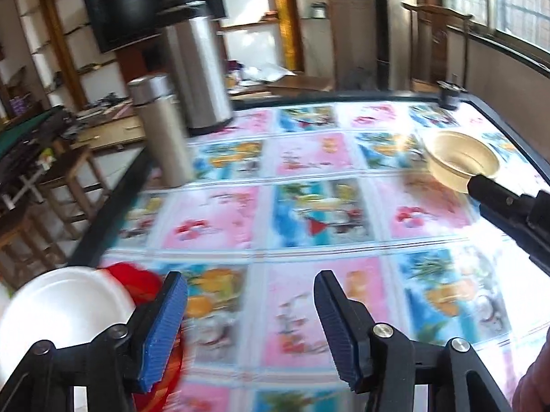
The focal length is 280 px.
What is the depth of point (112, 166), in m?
2.215
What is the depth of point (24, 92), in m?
2.371
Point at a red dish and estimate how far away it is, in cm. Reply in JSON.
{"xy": [137, 282], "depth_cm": 27.9}
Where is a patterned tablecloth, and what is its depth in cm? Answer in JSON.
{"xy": [308, 224], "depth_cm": 35.1}
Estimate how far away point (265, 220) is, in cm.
37.4
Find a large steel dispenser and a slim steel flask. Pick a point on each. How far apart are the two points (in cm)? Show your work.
Large steel dispenser: pixel (195, 66), depth ≈ 52.0 cm
Slim steel flask: pixel (165, 128), depth ≈ 40.3 cm
Gap in the image plane ≈ 16.9 cm
Depth gap = 52.0 - 40.3 = 11.7 cm
Distance = √(gap in the image plane² + depth gap²) = √(16.9² + 11.7²) = 20.6 cm
